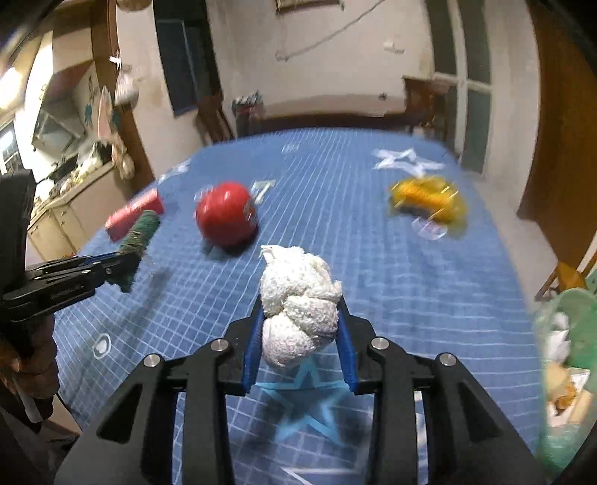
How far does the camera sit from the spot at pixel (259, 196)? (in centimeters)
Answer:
36.0 cm.
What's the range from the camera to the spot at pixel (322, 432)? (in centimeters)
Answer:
11.0 cm.
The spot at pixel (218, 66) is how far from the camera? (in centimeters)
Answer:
171.6 cm.
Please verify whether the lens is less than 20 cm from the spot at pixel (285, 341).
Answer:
Yes.
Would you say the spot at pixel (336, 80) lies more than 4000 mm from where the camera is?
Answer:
No.
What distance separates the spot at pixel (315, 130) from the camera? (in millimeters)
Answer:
607 mm.
